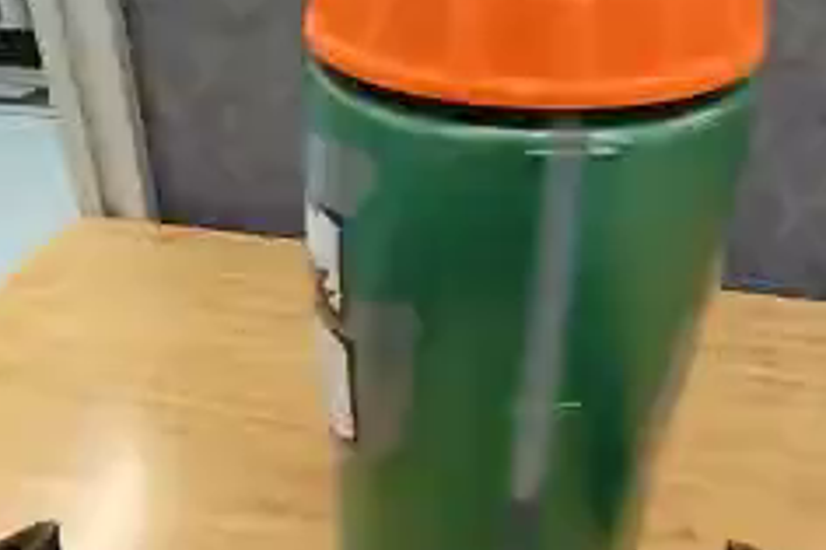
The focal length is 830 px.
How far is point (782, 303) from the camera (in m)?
0.41
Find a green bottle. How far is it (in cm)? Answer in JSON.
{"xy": [533, 33], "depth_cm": 11.1}
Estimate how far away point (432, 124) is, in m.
0.12
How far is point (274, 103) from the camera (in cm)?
45.4
